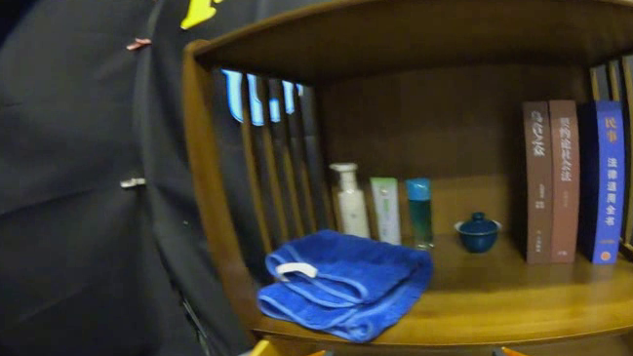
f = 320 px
please estimate depth for the surface at column 387, row 111
a: 139 millimetres
b: 224 millimetres
c: 583 millimetres
d: 361 millimetres
-> c
Quick one: depth of the surface at column 236, row 301?
a: 237 millimetres
b: 349 millimetres
-> b
Which one is more distant from the lens: the surface at column 445, row 259 or the surface at column 356, row 87?
a: the surface at column 445, row 259
b: the surface at column 356, row 87
-> b
